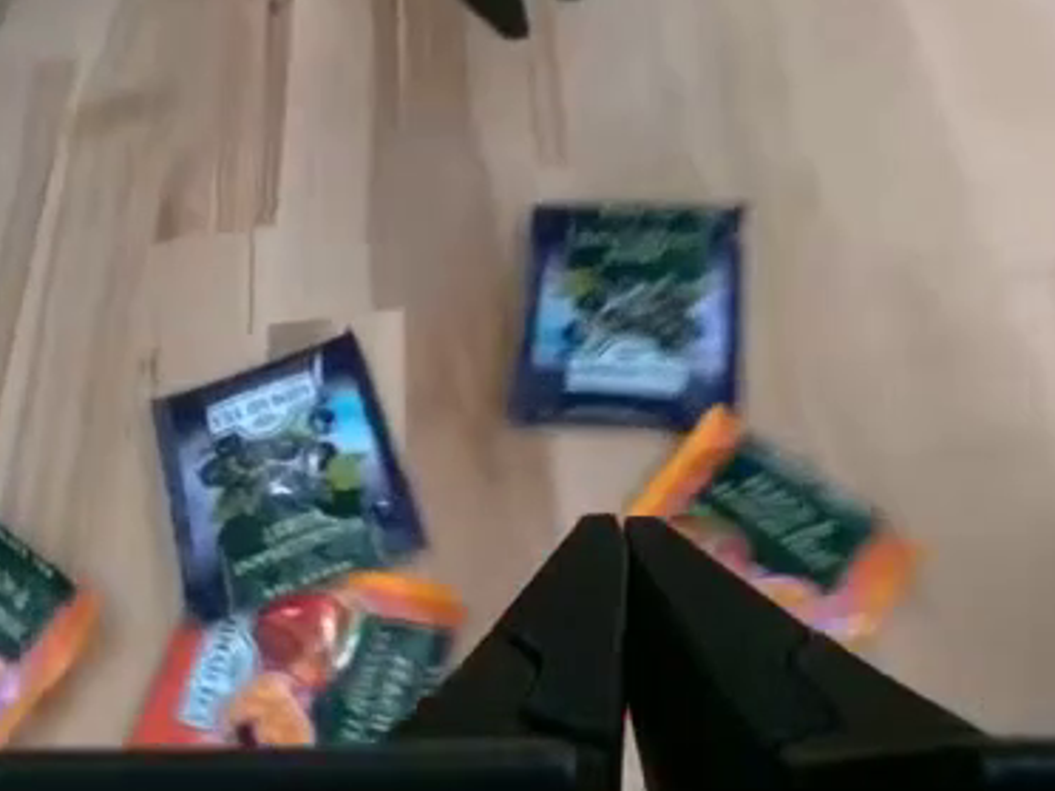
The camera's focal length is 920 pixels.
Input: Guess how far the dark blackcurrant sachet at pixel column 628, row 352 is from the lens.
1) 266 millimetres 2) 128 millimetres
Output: 1
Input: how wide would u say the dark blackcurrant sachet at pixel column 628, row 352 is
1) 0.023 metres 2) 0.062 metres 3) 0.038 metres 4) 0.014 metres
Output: 2
